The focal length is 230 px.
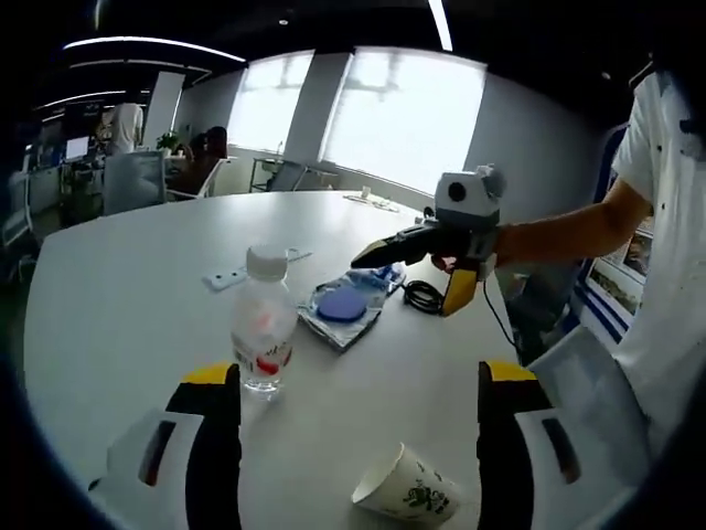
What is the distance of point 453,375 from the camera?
32.5 centimetres

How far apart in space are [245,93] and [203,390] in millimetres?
4778

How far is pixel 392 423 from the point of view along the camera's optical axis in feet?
0.754

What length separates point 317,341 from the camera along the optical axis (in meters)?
0.328

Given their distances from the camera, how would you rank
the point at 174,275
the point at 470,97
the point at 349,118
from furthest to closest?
the point at 349,118 > the point at 470,97 > the point at 174,275

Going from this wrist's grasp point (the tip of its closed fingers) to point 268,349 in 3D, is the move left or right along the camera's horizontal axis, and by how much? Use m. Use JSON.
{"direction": "left", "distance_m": 0.071}

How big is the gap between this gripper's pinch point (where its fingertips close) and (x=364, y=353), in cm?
22.4

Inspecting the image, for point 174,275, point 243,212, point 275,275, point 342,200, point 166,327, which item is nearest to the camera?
point 275,275

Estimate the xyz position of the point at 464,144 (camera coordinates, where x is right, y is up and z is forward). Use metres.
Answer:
(1.131, 1.272, 2.061)

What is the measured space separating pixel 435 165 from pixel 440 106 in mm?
717

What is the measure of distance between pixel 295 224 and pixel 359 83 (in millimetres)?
2664

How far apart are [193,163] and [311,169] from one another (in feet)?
4.674

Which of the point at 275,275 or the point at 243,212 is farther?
the point at 243,212

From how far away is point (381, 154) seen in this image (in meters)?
2.489

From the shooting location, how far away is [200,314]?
0.291 meters

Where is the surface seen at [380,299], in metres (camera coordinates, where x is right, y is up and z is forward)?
(0.041, -0.070, 0.445)

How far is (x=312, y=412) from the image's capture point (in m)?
0.220

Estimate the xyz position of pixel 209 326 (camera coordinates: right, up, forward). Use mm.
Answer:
(-218, -91, 278)

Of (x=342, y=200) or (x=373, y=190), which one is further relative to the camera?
(x=373, y=190)

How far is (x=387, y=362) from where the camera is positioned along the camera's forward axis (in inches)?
12.86

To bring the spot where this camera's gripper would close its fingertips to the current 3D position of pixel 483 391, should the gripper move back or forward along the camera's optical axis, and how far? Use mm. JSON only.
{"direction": "back", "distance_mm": 46}

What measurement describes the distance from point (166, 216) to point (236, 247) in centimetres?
34.1

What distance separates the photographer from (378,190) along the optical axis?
8.444 ft

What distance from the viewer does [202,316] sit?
289 millimetres

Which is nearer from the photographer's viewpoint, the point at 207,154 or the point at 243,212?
the point at 243,212

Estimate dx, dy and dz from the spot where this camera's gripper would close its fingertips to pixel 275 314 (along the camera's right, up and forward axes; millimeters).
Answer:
(-62, 12, 43)

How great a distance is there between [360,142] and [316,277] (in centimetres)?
253.7
